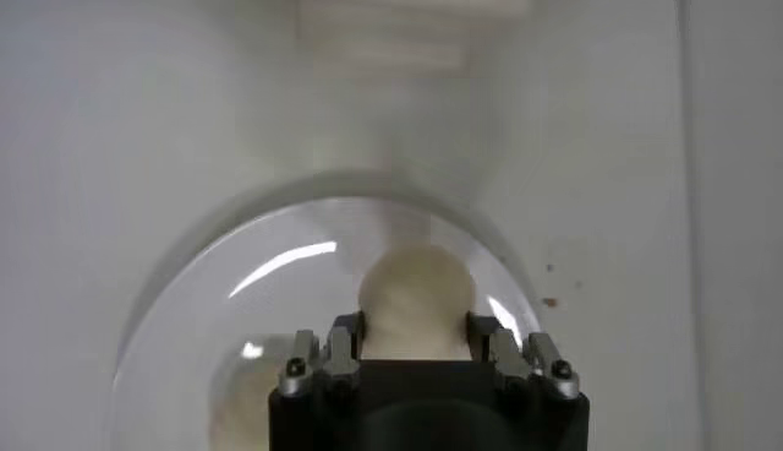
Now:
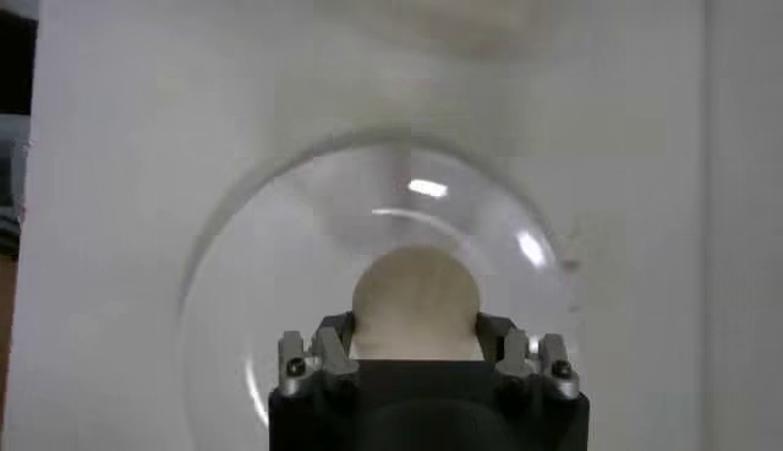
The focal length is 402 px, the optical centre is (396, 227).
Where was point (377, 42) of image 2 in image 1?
[310, 90]
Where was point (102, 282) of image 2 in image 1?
[26, 370]
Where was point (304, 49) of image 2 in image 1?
[231, 105]
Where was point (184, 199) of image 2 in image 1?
[112, 273]
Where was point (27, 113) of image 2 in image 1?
out of view
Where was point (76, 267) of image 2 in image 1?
out of view
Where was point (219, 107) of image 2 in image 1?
[144, 173]
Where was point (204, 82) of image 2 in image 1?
[126, 148]
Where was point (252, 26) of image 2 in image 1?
[174, 84]
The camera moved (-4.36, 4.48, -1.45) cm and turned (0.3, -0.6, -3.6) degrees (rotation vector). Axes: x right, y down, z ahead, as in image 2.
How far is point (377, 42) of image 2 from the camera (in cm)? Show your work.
Match in image 1: (310, 90)
Lens distortion: small
Corrected for the turn = (310, 90) rotated by (-0.3, 0.6, 3.6) degrees = (323, 88)
Shift in x = 323 − 377 = -54 px
Pixels from centre = 323 − 396 = -73 px
Depth = (focal length × move right − pixels from centre × move ahead) ÷ shift = (402 × (-4.36) − (-73) × (-1.45)) ÷ (-54) = (-1752.72 − 105.85) ÷ (-54) = -1858.57 ÷ (-54) = 34.4 cm
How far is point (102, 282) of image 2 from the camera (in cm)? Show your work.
Match in image 1: (26, 370)
Lens distortion: small
Corrected for the turn = (26, 370) rotated by (-0.3, 0.6, 3.6) degrees = (25, 348)
Shift in x = 25 − 102 = -77 px
Pixels from centre = 25 − 396 = -371 px
Depth = (focal length × move right − pixels from centre × move ahead) ÷ shift = (402 × (-4.36) − (-371) × (-1.45)) ÷ (-77) = (-1752.72 − 537.95) ÷ (-77) = -2290.67 ÷ (-77) = 29.7 cm
